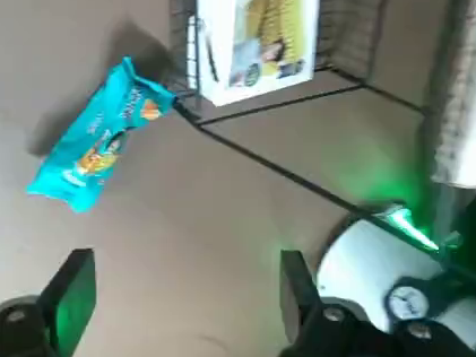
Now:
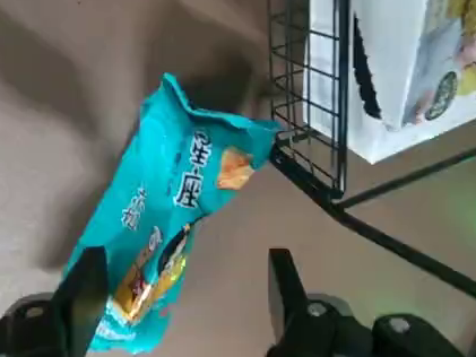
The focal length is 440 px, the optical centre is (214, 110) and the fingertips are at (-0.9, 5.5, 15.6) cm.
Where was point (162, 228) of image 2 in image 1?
[110, 129]
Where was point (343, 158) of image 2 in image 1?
[199, 100]
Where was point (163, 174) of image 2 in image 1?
[115, 102]
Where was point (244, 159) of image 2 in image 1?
[156, 106]
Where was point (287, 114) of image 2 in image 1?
[182, 82]
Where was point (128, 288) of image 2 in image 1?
[87, 158]
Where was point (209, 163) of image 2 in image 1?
[138, 102]
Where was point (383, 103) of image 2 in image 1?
[219, 75]
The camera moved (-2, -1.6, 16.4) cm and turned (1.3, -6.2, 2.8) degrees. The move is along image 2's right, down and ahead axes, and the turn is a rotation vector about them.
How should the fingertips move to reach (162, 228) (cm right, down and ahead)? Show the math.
Same point in image 1: (110, 129)
Lens distortion: small
With the camera's turn undone = (110, 129) rotated by (-1.3, 6.2, -2.8) degrees = (160, 142)
Shift in y = 142 - 228 = -86 px
Pixels from centre = 142 - 110 = 32 px
Depth = (focal length · move down - pixels from centre · move ahead) / shift = (440 · (-1.6) - 32 · 16.4) / (-86) = (-704 - 524.8) / (-86) = -1228.8 / (-86) = 14.3 cm
Right of the camera = (x - centre x) · depth / focal length = (162 - 214) · 14.3 / 440 = -1.7 cm
Down from the camera = (y - centre y) · depth / focal length = (228 - 110) · 14.3 / 440 = 3.8 cm
Offset = (right, down, depth) - fingertips = (-1.7, 3.8, 14.3) - (-0.9, 5.5, 15.6) = (-0.8, -1.7, -1.3) cm
Between the fingers? maybe
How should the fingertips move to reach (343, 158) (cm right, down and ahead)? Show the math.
Same point in image 1: (199, 100)
Lens distortion: small
With the camera's turn undone = (199, 100) rotated by (-1.3, 6.2, -2.8) degrees = (246, 110)
Shift in x = 246 - 343 = -97 px
Pixels from centre = 246 - 214 = 32 px
Depth = (focal length · move right - pixels from centre · move ahead) / shift = (440 · (-2) - 32 · 16.4) / (-97) = (-880 - 524.8) / (-97) = -1404.8 / (-97) = 14.5 cm
Right of the camera = (x - centre x) · depth / focal length = (343 - 214) · 14.5 / 440 = 4.3 cm
Down from the camera = (y - centre y) · depth / focal length = (158 - 110) · 14.5 / 440 = 1.6 cm
Offset = (right, down, depth) - fingertips = (4.3, 1.6, 14.5) - (-0.9, 5.5, 15.6) = (5.2, -3.9, -1.1) cm
Between the fingers? no
